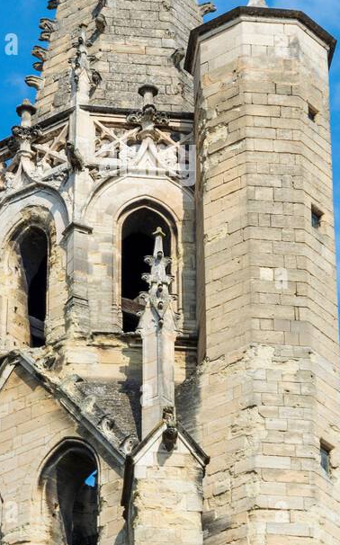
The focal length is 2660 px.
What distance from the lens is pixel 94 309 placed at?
41.9m

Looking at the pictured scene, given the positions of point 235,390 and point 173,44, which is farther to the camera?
point 173,44

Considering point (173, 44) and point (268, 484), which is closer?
point (268, 484)

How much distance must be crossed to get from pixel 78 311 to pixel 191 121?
170 inches

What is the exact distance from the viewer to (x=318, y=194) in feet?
131

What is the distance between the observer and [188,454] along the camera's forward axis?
3552 cm

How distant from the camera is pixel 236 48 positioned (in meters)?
41.1

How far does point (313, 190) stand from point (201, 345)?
2995 millimetres

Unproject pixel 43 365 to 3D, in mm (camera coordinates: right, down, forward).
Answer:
(-1966, 1448, 41379)

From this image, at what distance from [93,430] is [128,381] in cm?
180

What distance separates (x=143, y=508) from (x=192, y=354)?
569cm

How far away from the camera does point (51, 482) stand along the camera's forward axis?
39.8 m

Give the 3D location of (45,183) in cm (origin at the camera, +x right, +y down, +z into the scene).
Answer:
(-208, -148, 4427)

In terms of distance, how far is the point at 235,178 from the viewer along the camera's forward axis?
39831mm

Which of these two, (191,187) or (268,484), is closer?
(268,484)

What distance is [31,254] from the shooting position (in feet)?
146

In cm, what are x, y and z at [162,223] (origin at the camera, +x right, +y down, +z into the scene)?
(-12, -80, 4346)

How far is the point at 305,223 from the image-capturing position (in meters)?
39.1

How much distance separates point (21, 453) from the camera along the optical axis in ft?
132

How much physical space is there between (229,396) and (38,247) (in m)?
8.06

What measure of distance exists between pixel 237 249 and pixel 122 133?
6051mm
